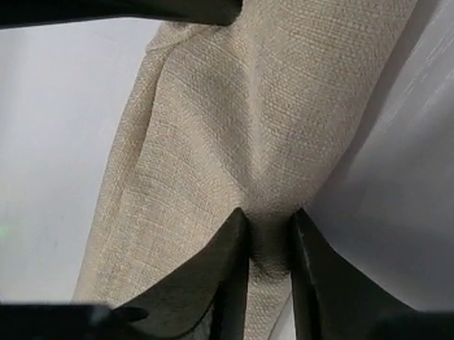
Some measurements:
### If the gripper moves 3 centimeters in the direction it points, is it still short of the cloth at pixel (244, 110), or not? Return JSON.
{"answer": false}

